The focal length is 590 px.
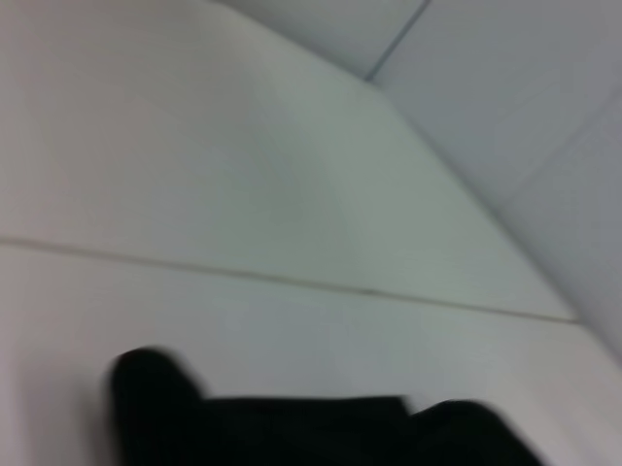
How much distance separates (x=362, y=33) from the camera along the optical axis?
106.7cm

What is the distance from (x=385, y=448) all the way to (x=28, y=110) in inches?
12.19

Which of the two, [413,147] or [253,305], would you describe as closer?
[253,305]

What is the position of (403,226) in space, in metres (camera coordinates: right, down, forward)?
(0.112, -0.011, 0.666)

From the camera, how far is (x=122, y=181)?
39.8cm

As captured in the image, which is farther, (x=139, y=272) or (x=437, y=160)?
(x=437, y=160)

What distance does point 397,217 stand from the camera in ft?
2.218

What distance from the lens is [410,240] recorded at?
649mm

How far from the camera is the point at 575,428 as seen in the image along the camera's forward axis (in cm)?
55.3

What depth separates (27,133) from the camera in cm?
37.3

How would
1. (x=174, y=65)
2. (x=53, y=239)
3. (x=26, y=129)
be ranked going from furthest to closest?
(x=174, y=65)
(x=26, y=129)
(x=53, y=239)

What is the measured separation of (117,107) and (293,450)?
0.994 feet

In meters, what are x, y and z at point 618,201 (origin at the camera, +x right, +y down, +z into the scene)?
(0.440, -0.049, 0.838)

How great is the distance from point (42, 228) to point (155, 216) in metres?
0.083

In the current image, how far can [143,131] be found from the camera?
18.25 inches

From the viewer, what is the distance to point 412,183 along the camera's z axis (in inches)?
32.08

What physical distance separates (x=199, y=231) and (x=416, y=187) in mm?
459

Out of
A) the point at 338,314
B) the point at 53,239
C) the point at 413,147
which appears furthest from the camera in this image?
the point at 413,147

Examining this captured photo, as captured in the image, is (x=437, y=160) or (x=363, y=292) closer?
(x=363, y=292)

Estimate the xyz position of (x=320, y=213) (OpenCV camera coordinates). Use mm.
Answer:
(15, -22, 557)

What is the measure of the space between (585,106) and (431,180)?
24.8 centimetres

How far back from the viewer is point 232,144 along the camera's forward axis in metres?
0.547

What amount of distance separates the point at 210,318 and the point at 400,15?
881mm
